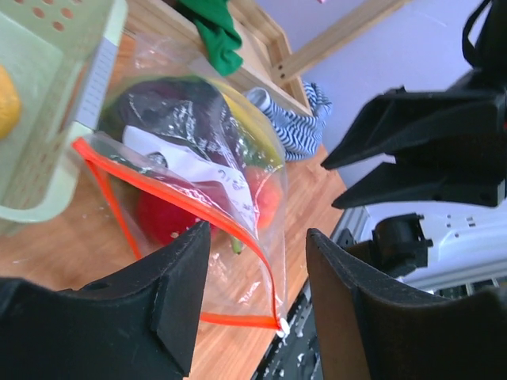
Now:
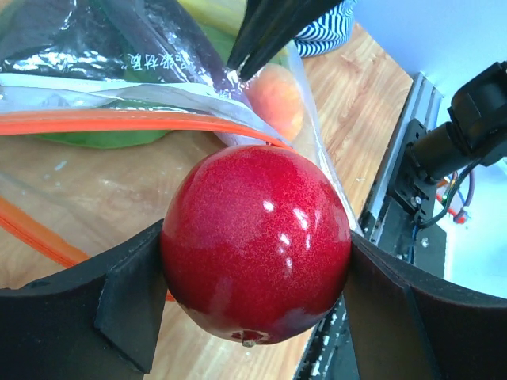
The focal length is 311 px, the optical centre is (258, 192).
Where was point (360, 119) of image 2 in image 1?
[310, 218]
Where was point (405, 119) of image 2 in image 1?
[341, 227]
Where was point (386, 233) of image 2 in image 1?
[313, 313]
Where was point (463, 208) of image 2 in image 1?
hidden
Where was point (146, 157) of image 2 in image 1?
hidden
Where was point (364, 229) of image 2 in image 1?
[298, 306]
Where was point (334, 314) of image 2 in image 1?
[267, 368]
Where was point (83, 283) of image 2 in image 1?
on the gripper
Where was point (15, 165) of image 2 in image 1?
[83, 193]
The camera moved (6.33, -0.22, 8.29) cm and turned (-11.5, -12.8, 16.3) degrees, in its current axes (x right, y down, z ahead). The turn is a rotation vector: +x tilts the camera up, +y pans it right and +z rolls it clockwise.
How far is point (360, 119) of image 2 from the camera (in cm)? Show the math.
Same point in image 1: (310, 218)
Lens distortion: small
Corrected for the turn = (310, 218) rotated by (11.5, 12.8, -16.3) degrees = (382, 128)
Disparity in x = 382 - 360 = 22 px
Pixels from centre = 382 - 258 = 124 px
Depth = (focal length * move right - pixels from centre * move ahead) / disparity = (311 * 6.33 - 124 * 8.29) / 22 = (1968.63 - 1027.96) / 22 = 940.67 / 22 = 42.8 cm
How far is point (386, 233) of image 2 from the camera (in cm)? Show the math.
Same point in image 1: (313, 313)
Lens distortion: small
Corrected for the turn = (313, 313) rotated by (11.5, 12.8, -16.3) degrees = (408, 222)
Disparity in x = 408 - 386 = 22 px
Pixels from centre = 408 - 258 = 150 px
Depth = (focal length * move right - pixels from centre * move ahead) / disparity = (311 * 6.33 - 150 * 8.29) / 22 = (1968.63 - 1243.5) / 22 = 725.13 / 22 = 33.0 cm
